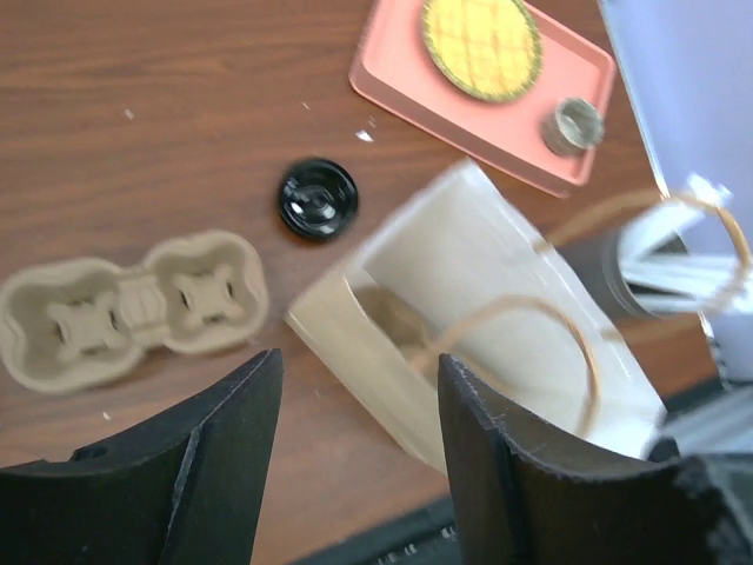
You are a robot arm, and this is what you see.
In the horizontal range covered by the black lid located at (318, 197) and the handle located at (500, 305), is the handle located at (500, 305) at the right or left end?
Right

Looking from the camera, should the label 'the handle located at (500, 305) is on the left of the black lid located at (318, 197)' be rejected?
Yes

